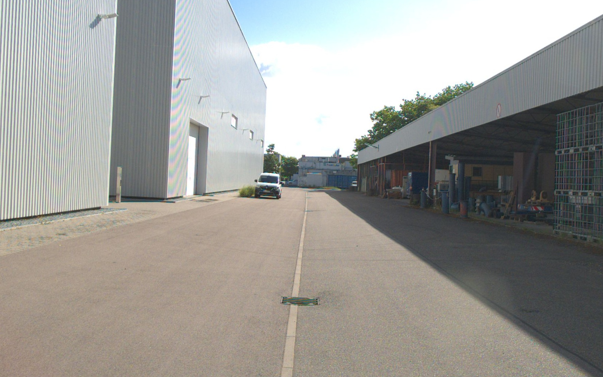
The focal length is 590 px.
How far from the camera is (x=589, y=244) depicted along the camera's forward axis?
1472 cm

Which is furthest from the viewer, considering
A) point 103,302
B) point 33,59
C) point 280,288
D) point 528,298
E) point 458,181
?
point 458,181

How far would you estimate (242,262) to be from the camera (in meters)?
10.5

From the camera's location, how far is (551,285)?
868 centimetres

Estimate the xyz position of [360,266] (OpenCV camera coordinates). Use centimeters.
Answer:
(105, 133, 1042)

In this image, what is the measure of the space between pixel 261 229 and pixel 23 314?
11586 mm

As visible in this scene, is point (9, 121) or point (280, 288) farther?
point (9, 121)

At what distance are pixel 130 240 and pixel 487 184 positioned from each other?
26.9m

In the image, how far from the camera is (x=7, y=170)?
1348cm

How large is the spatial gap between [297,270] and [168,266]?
2.17 m

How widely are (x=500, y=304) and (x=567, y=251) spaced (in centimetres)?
703

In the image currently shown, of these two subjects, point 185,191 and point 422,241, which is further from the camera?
point 185,191

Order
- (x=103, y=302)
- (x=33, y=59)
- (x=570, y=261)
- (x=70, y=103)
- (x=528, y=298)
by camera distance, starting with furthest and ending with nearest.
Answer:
(x=70, y=103)
(x=33, y=59)
(x=570, y=261)
(x=528, y=298)
(x=103, y=302)

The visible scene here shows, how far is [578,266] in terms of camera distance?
1082 cm

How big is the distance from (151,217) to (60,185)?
2.92m

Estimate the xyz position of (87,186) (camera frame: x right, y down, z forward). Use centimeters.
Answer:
(-667, -7, 1839)

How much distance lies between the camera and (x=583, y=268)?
1057 cm

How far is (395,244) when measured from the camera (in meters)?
14.0

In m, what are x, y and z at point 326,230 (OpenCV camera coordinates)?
(0.76, 1.23, 17.98)

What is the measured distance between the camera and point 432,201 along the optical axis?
35895 mm

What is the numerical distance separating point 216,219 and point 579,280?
41.3ft

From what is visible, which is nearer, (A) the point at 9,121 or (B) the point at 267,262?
(B) the point at 267,262

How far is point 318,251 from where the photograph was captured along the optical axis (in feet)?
42.0
